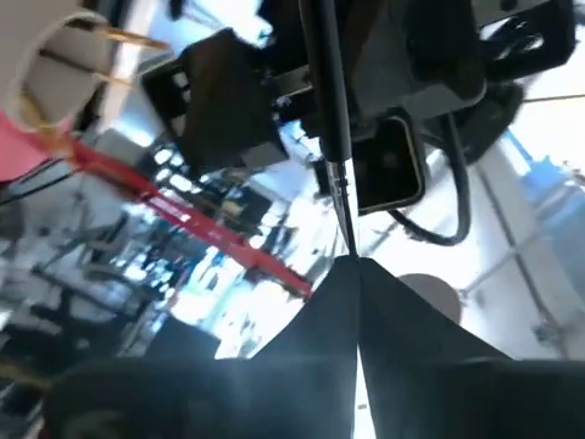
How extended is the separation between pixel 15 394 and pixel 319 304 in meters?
2.903

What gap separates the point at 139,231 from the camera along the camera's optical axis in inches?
139.60

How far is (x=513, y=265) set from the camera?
2728mm

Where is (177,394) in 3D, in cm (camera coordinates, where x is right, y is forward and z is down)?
(-1.0, 3.5, 1.5)

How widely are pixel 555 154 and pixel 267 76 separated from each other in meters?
2.814

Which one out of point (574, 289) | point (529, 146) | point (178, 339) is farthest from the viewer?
point (178, 339)

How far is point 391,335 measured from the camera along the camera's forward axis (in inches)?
2.59

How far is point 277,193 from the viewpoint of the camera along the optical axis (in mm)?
4205

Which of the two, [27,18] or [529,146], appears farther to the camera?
[529,146]

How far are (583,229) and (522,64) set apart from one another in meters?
2.454

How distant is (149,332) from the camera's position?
2858 mm

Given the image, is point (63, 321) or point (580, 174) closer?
point (580, 174)

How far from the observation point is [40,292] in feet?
9.385

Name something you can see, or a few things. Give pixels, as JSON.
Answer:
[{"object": "thin dark paintbrush", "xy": [330, 122]}]

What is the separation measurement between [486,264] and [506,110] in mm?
3128

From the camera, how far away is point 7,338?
2570 mm

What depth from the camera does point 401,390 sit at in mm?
62

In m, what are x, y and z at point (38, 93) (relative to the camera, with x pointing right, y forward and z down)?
(-0.176, 0.288, -0.088)
